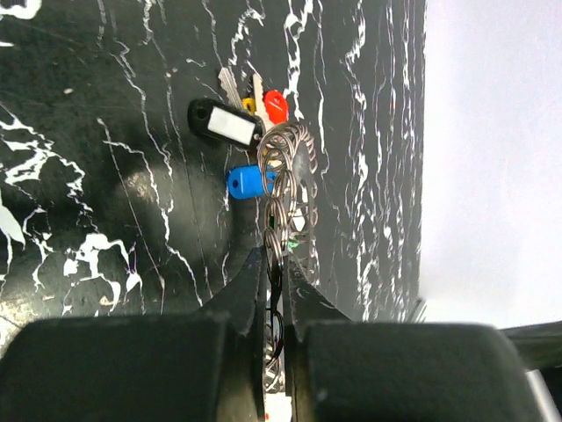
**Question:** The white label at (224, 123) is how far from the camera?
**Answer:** 20.4 cm.

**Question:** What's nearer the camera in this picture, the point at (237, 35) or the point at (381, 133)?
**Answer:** The point at (237, 35).

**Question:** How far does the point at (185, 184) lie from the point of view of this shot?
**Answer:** 20.6 cm.

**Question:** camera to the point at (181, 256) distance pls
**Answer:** 21.0 cm.

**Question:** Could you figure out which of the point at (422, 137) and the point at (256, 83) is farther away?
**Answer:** The point at (422, 137).

